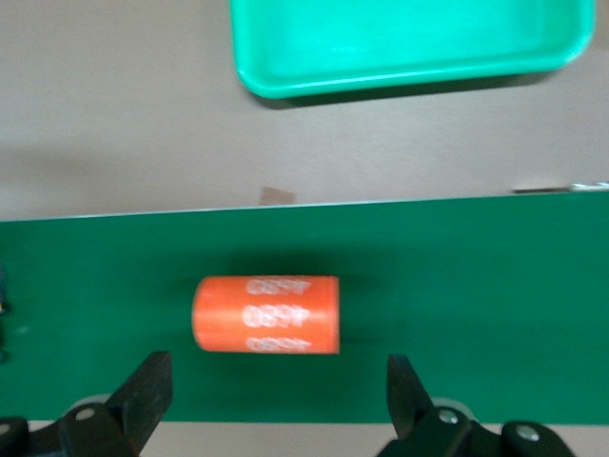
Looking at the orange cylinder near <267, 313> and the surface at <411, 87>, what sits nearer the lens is the orange cylinder near <267, 313>.
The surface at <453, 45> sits 11 in from the camera.
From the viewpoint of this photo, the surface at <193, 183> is 12 in away.
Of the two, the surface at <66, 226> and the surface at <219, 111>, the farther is the surface at <219, 111>.
